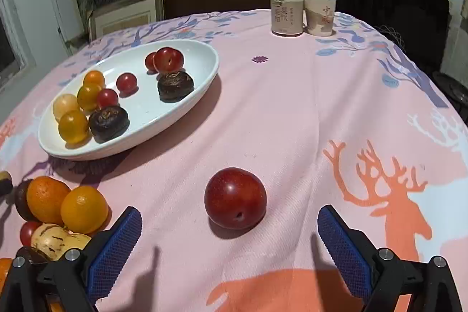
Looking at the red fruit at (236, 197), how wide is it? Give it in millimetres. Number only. 37
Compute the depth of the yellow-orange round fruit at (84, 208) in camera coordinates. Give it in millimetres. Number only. 131
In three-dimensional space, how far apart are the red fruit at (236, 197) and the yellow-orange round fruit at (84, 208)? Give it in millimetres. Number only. 111
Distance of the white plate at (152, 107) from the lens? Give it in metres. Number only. 0.239
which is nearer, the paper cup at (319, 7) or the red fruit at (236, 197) red fruit
